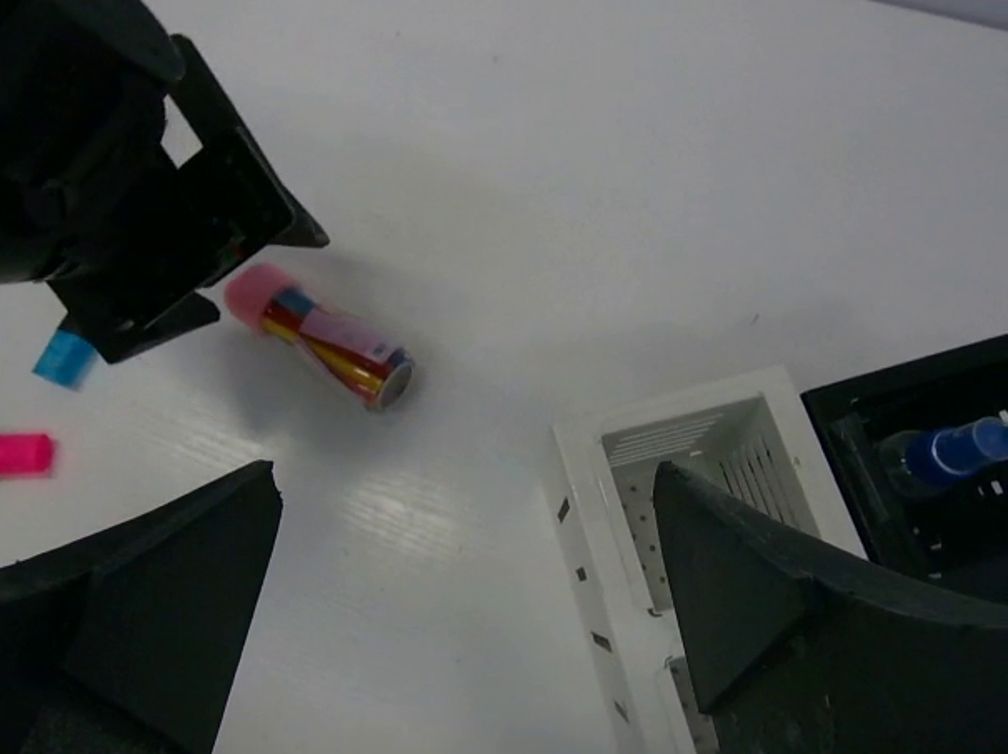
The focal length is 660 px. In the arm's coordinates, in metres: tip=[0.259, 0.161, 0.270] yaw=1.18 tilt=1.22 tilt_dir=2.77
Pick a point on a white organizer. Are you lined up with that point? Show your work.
White organizer: at (738, 431)
Going straight down, the gripper lands at: (508, 571)
Gap right in the image ≈ 0.113 m
Gap up in the image ≈ 0.056 m
Image right, in the arm's axes = (cos(yaw), sin(yaw)) = (cos(1.18), sin(1.18)) = (0.381, 0.925)
Image up, in the arm's axes = (-sin(yaw), cos(yaw)) = (-0.925, 0.381)
Move = gap right × image right + gap up × image up = 0.113 × (0.381, 0.925) + 0.056 × (-0.925, 0.381) = (-0.009, 0.126) m
Goal = tip + move = (0.259, 0.161) + (-0.009, 0.126) = (0.250, 0.287) m
Distance to move = √((-0.009)² + 0.126²) = 0.126 m
Lined up (within 0.02 m)? 0.126 ≥ 0.02, so no
